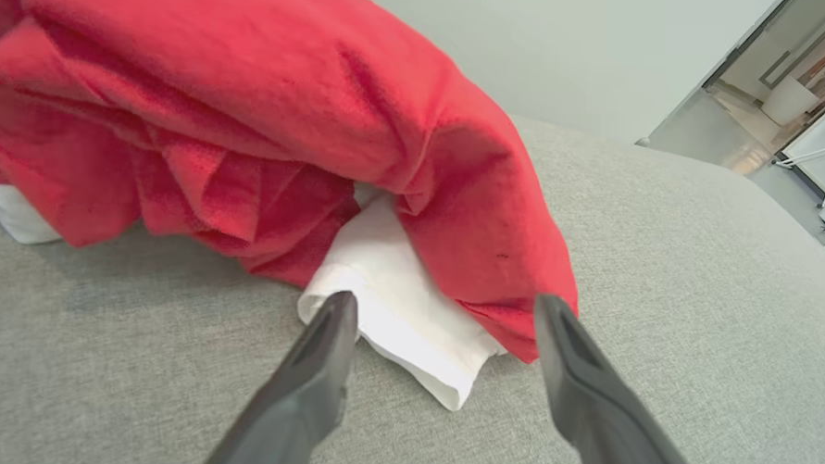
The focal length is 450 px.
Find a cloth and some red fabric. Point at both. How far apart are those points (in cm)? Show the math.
Cloth: pixel (418, 328), depth ≈ 18.3 cm
Red fabric: pixel (188, 87), depth ≈ 10.7 cm
Gap across the image ≈ 8.7 cm
Depth gap = 18.3 - 10.7 = 7.6 cm
Distance = sqrt(gap across the image^2 + depth gap^2) = sqrt(8.7^2 + 7.6^2) = 11.6 cm
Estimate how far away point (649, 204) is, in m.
0.409
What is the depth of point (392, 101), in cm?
12.2
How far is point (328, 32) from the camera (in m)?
0.117
